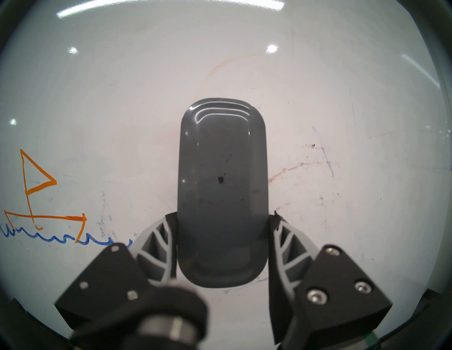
* **longest side of the eraser:** 127 mm.
* **the eraser - width:** 58 mm.
